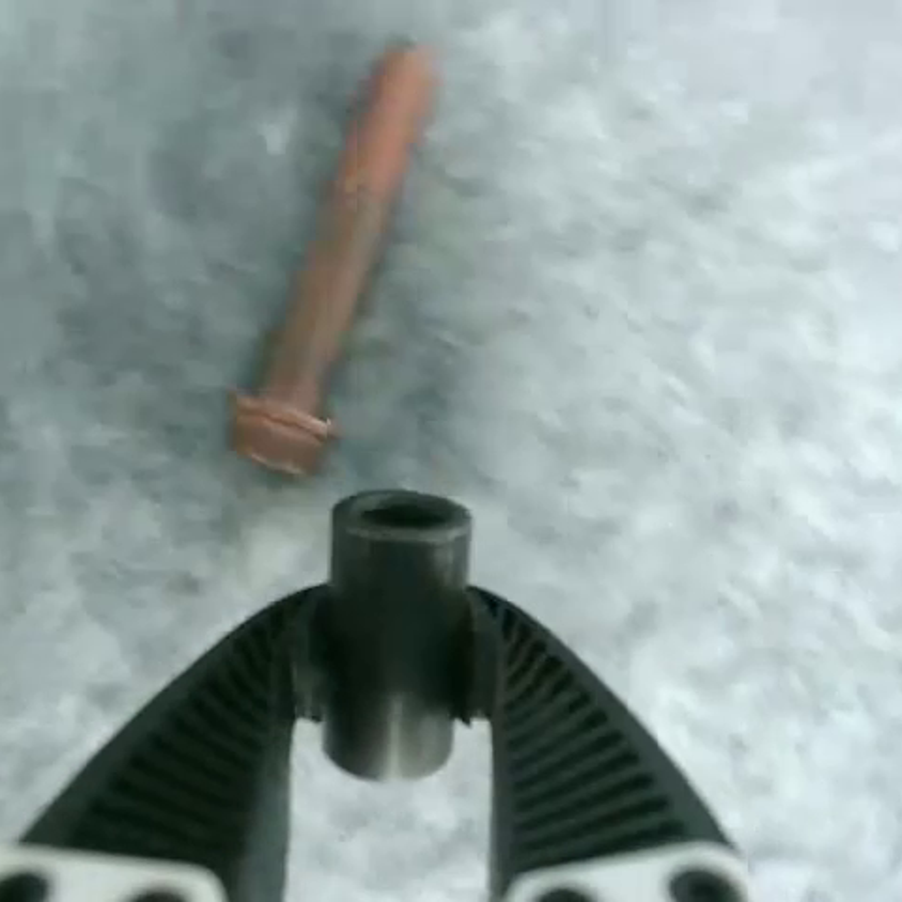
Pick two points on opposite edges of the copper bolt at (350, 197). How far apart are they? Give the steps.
Actual size ≈ 7.5 cm
Opposite edges: (270, 466), (397, 43)
Size in the image = √((397 - 270)² + (466 - 43)²) = 442 px
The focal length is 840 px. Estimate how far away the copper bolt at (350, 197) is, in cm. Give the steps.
Distance = focal length × actual size / size in the image = 840 × 7.5 / 442 = 14.3 cm
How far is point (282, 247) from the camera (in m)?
0.144
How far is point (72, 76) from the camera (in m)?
0.138
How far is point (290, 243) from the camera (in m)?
0.144
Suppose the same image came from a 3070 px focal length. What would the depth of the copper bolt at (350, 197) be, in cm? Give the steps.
Distance = focal length × actual size / size in the image = 3070 × 7.5 / 442 = 52.1 cm
